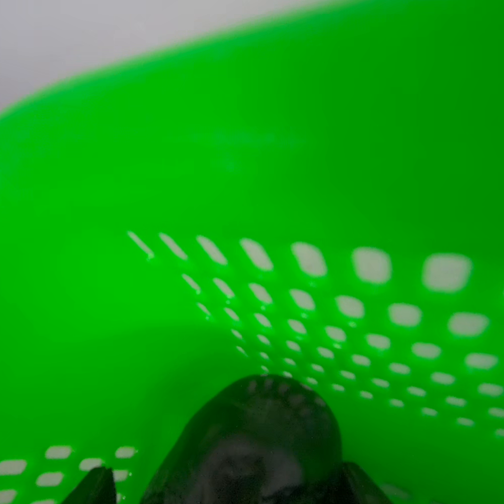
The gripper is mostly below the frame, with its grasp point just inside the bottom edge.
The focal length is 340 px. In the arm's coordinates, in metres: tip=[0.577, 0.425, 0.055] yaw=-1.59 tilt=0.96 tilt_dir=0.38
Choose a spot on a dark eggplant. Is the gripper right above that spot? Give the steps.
Dark eggplant: pixel (265, 424)
Going straight down, the gripper lands at: (216, 481)
Error right in the picture ≈ 0.019 m
Error up in the picture ≈ 0.013 m
Picture right, in the arm's axes = (cos(yaw), sin(yaw)) = (cos(-1.59), sin(-1.59)) = (-0.019, -1.000)
Picture up, in the arm's axes = (-sin(yaw), cos(yaw)) = (1.000, -0.019)
Move = error right × picture right + error up × picture up = 0.019 × (-0.019, -1.000) + 0.013 × (1.000, -0.019) = (0.013, -0.019) m
New position = tip + move = (0.577, 0.425) + (0.013, -0.019) = (0.590, 0.406) m
Distance to move = √(0.013² + (-0.019)²) = 0.023 m
Lined up (within 0.02 m)? 0.023 ≥ 0.02, so no
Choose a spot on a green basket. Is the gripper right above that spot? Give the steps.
Green basket: pixel (57, 206)
Going straight down, the gripper lands at: (216, 481)
Error right in the picture ≈ 0.003 m
Error up in the picture ≈ 0.045 m
Picture right, in the arm's axes = (cos(yaw), sin(yaw)) = (cos(-1.59), sin(-1.59)) = (-0.019, -1.000)
Picture up, in the arm's axes = (-sin(yaw), cos(yaw)) = (1.000, -0.019)
Move = error right × picture right + error up × picture up = 0.003 × (-0.019, -1.000) + 0.045 × (1.000, -0.019) = (0.045, -0.004) m
New position = tip + move = (0.577, 0.425) + (0.045, -0.004) = (0.622, 0.421) m
Distance to move = √(0.045² + (-0.004)²) = 0.045 m
Lined up (within 0.02 m)? 0.045 ≥ 0.02, so no
